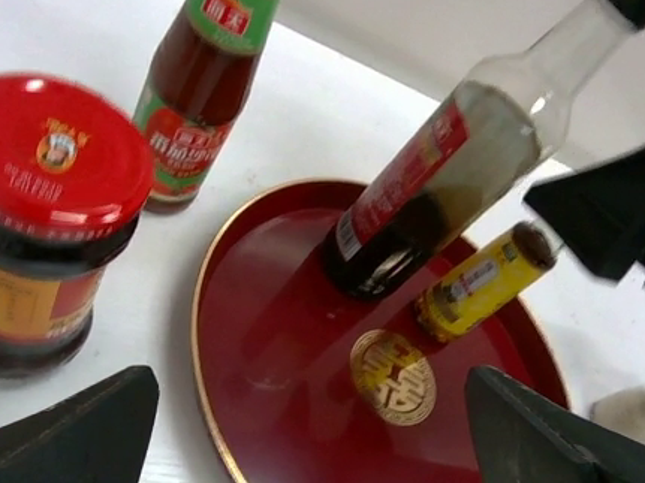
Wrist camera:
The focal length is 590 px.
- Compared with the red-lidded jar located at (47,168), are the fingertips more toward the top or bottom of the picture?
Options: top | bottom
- bottom
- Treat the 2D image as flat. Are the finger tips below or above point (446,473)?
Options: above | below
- above
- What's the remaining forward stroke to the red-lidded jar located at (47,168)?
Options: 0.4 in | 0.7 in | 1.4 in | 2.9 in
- 2.9 in
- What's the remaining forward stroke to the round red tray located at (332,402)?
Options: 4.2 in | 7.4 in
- 4.2 in
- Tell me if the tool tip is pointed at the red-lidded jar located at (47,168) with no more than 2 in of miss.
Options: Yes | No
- No
